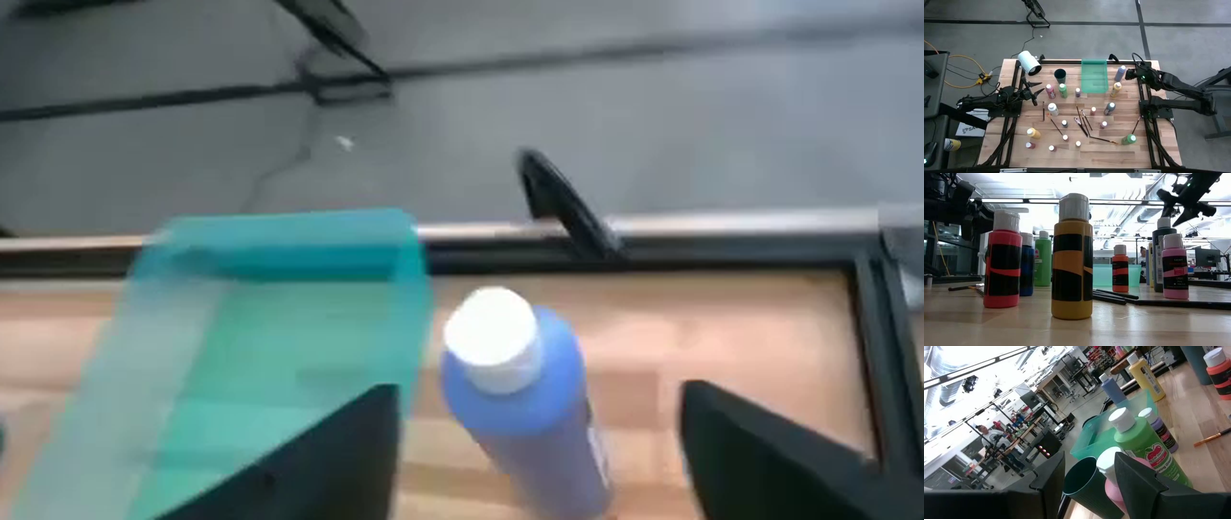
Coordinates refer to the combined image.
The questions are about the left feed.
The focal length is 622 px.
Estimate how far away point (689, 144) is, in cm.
149.4
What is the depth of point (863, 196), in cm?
129.8
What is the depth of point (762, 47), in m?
1.609
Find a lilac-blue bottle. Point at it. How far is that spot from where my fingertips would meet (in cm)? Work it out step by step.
Where the fingertips would meet: at (551, 401), depth ≈ 10.9 cm
Lilac-blue bottle: at (526, 408), depth ≈ 19.8 cm
Ahead = object depth − fingertip depth = 19.8 − 10.9 = 8.9 cm
Right of the fingertips ≈ 0.1 cm
Down from the fingertips ≈ 1.7 cm
Total distance = √(ahead² + right² + down²) = √(8.9² + 0.1² + 1.7²) = 9.1 cm
